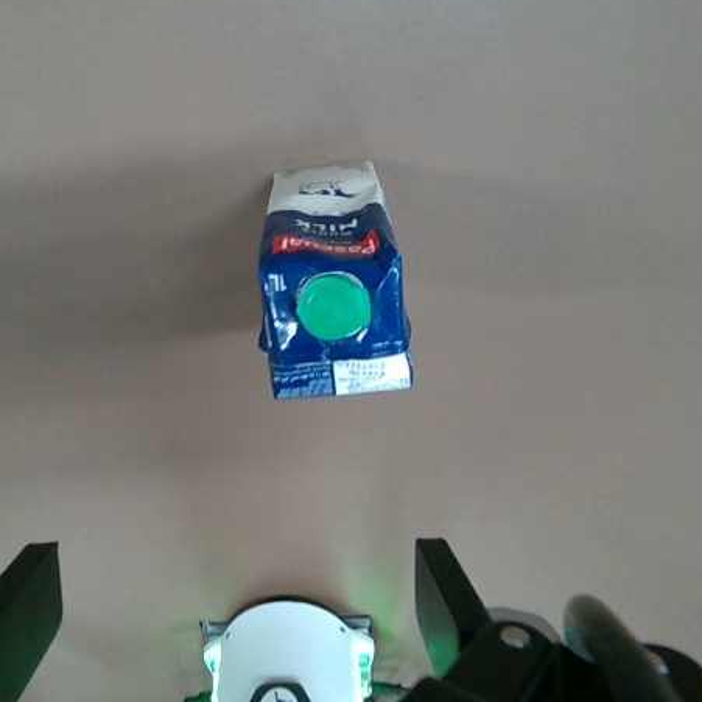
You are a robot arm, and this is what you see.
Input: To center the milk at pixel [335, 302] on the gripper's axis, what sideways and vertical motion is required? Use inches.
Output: 1.6 in right, 2.3 in up
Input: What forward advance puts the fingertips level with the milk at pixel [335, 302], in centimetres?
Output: ~13.1 cm
